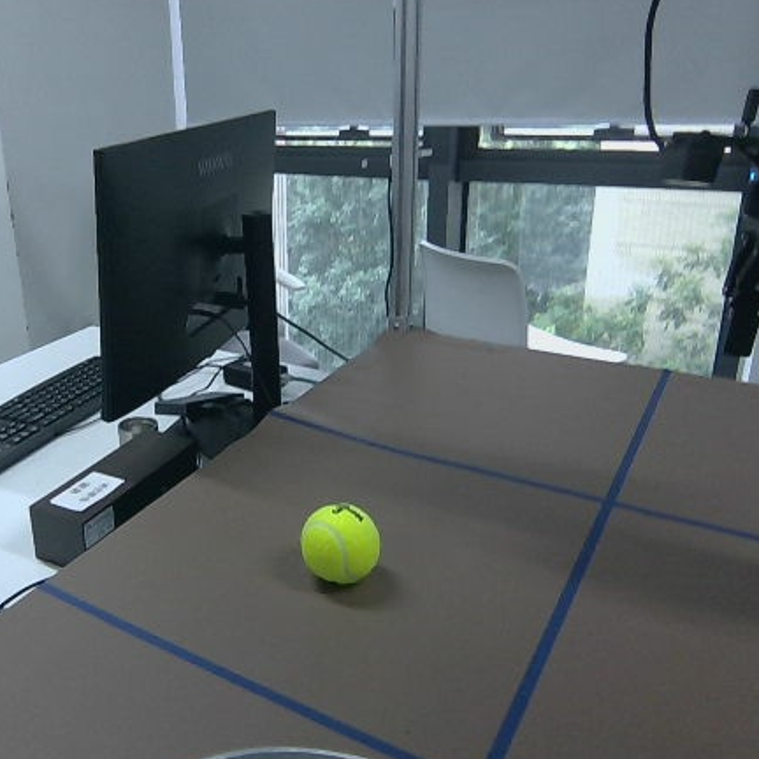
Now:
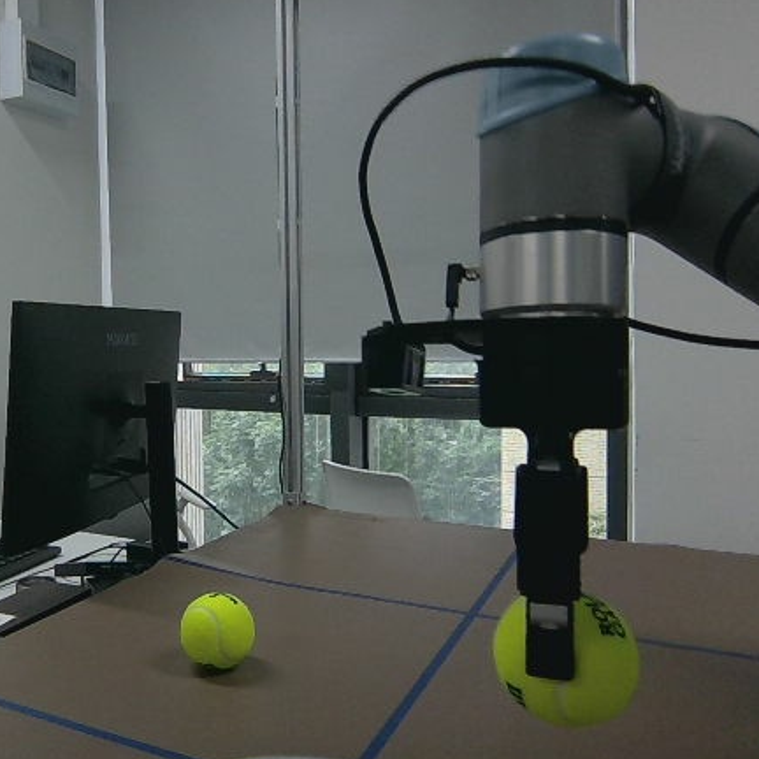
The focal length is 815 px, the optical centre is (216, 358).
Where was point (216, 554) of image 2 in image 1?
[322, 405]
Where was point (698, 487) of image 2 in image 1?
out of view
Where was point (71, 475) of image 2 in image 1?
[168, 326]
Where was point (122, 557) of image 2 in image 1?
[220, 384]
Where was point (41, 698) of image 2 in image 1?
[164, 620]
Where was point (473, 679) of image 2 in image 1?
[617, 604]
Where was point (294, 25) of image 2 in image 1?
out of view
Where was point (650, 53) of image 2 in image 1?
out of view
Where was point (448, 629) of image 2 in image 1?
[585, 527]
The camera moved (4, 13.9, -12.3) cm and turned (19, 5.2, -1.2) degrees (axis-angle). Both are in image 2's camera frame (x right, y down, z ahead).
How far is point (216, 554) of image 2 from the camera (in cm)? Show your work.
Same point in image 1: (322, 405)
Lens distortion: small
Without the rotation = (322, 405) rotated by (-19, -5.2, 1.2) degrees = (248, 693)
Parallax in y = 693 − 554 = 139 px
Pixels from centre = 693 − 358 = 335 px
Depth = (focal length × move down − pixels from centre × move ahead) ÷ parallax = (815 × 13.9 − 335 × (-12.3)) ÷ 139 = (11328.5 − (-4120.5)) ÷ 139 = 15449 ÷ 139 = 111.1 cm
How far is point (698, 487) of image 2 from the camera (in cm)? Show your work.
Same point in image 1: out of view, so can't triangulate
Depth by eye ≈ 211.8 cm
